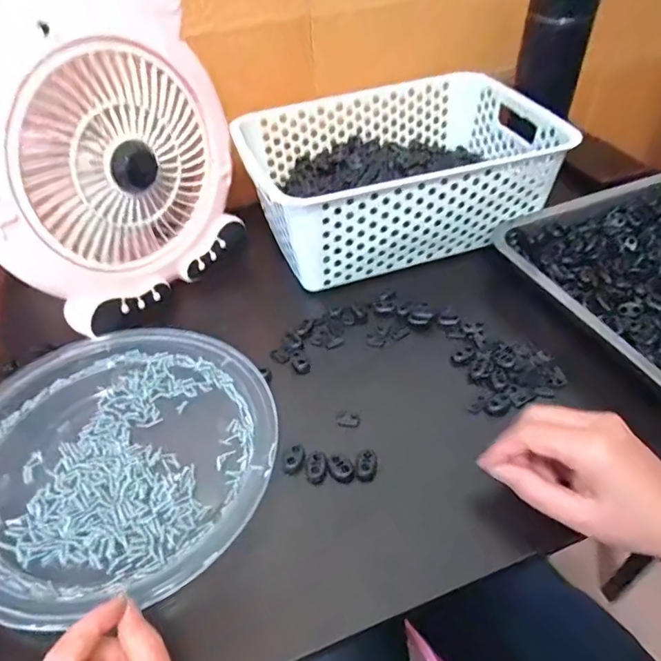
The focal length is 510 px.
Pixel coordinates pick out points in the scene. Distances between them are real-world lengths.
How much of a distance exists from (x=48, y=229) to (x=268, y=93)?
340 millimetres

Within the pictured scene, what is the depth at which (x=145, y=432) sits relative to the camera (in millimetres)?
400

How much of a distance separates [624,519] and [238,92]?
598 mm

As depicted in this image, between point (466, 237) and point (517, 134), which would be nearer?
point (466, 237)

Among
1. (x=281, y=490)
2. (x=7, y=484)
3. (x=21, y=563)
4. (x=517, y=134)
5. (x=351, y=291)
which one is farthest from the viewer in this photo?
(x=517, y=134)

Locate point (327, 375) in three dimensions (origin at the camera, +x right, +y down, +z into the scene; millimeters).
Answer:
(-3, 41, 477)

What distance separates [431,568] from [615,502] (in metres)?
0.210

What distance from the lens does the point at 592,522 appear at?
0.993ft

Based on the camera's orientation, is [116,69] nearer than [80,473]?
No

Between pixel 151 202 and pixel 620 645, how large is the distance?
23.19 inches

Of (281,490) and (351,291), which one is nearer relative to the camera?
(281,490)

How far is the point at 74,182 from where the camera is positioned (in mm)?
423

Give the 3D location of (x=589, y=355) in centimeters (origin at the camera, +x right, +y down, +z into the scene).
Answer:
(25.0, 2.4, 49.6)

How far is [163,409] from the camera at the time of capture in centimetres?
41.8

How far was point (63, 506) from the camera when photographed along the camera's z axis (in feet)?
1.166

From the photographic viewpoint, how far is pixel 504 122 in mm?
608

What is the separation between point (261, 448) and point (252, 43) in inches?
18.85

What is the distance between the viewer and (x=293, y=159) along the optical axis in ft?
2.066

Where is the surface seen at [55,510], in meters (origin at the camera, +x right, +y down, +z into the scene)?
(-0.189, 0.124, 0.354)

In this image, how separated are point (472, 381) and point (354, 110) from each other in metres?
0.376

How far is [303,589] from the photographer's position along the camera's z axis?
45.0 centimetres

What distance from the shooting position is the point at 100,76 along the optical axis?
1.377ft

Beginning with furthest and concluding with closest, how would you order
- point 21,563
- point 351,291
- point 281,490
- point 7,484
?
point 351,291
point 281,490
point 7,484
point 21,563
